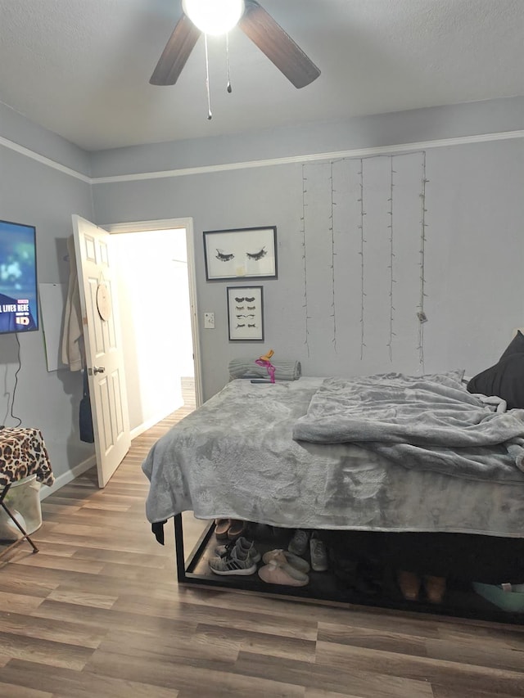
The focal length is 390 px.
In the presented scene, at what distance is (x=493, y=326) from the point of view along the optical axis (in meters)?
3.01

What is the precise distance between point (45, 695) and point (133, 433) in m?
2.81

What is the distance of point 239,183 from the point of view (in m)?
3.30

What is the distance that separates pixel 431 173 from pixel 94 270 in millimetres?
2728

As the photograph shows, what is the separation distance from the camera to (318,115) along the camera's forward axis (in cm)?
299

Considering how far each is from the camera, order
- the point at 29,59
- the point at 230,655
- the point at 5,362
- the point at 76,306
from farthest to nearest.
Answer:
the point at 76,306 > the point at 5,362 > the point at 29,59 > the point at 230,655

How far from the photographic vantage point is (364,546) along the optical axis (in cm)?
175

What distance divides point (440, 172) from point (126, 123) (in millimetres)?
2399

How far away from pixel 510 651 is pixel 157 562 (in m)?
1.67

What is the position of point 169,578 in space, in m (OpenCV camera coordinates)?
(-0.47, 1.18, 2.03)

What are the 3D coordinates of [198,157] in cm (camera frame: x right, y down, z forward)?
(-54, -162, 333)

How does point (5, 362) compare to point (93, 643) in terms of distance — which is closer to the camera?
point (93, 643)

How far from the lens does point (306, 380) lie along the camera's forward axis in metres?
3.11

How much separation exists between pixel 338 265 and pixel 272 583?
2307mm

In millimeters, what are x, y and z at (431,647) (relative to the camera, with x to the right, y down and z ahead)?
(676, 1196, 1579)

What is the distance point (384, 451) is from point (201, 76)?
92.2 inches

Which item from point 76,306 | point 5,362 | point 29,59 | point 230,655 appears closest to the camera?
point 230,655

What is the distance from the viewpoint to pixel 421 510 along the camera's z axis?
1617 mm

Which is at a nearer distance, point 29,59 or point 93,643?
point 93,643

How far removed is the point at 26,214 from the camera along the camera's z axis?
2.83 meters

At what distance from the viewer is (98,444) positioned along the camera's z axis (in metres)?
3.06

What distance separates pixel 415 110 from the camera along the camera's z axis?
2939 millimetres

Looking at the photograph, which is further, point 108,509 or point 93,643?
point 108,509
